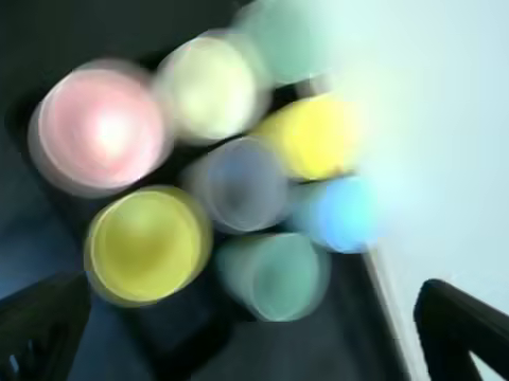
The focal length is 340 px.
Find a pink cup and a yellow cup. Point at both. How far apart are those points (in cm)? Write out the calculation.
Pink cup: pixel (99, 138), depth ≈ 21.1 cm
Yellow cup: pixel (148, 241), depth ≈ 22.3 cm
Difference across the image ≈ 7.1 cm
Depth difference = 22.3 - 21.1 = 1.2 cm
Distance = √(difference across the image² + depth difference²) = √(7.1² + 1.2²) = 7.2 cm
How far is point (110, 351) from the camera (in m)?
0.29
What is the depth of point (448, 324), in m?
0.08
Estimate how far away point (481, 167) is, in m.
0.26
